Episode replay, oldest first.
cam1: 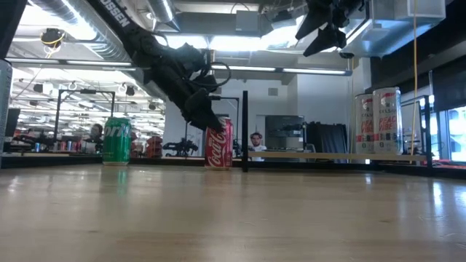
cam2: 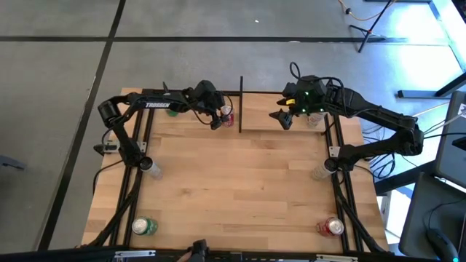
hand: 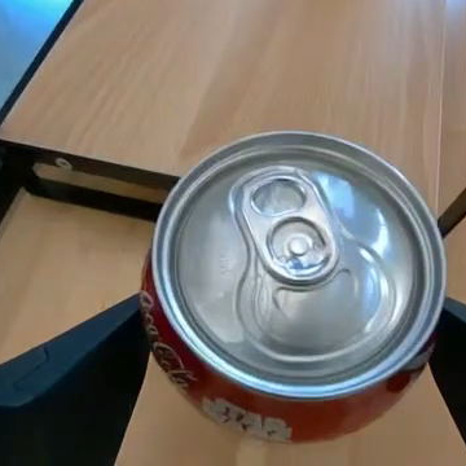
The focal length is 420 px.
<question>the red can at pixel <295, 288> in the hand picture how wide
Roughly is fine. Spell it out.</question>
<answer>five centimetres</answer>
